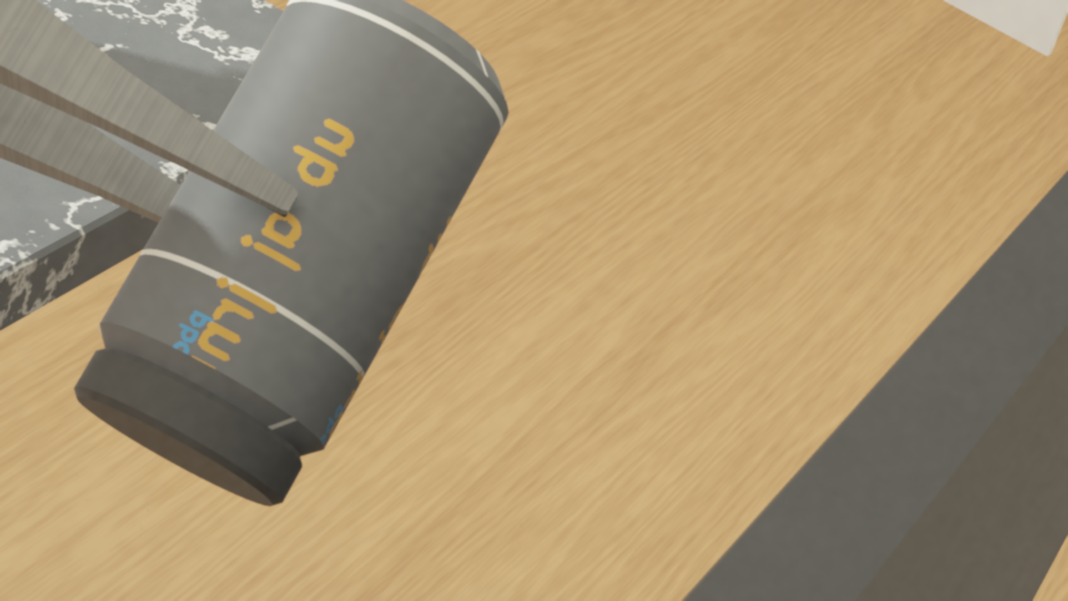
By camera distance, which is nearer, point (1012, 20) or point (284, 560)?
point (1012, 20)

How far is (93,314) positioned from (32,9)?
183.2 cm

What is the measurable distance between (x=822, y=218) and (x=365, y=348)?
2408mm

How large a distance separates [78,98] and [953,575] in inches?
9.61

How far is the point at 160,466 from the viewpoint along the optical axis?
2.192m

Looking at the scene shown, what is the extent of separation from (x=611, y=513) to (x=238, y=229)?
176.6cm

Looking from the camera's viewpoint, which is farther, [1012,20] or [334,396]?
[1012,20]

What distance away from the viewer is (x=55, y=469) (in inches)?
84.48

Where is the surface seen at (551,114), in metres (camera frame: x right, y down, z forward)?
(0.023, -0.246, 2.996)

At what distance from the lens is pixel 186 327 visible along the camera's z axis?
0.580 meters

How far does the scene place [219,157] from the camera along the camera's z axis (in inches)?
22.65

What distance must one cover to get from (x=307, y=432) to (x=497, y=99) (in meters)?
0.105

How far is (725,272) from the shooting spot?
2.789 metres

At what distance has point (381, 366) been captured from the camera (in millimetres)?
2427

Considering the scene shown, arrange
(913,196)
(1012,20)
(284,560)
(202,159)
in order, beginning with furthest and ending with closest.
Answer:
(913,196) → (284,560) → (1012,20) → (202,159)

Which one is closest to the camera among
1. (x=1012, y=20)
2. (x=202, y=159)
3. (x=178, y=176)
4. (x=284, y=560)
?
(x=202, y=159)

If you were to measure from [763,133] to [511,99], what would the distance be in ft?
1.210

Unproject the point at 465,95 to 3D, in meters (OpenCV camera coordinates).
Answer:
(-0.018, -0.055, 0.608)

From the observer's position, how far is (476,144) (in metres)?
0.618

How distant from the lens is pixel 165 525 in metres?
2.125

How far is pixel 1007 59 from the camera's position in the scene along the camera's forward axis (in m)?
3.564

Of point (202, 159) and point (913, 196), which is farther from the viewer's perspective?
point (913, 196)

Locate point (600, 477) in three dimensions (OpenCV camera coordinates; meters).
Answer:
(0.070, 0.185, 2.376)
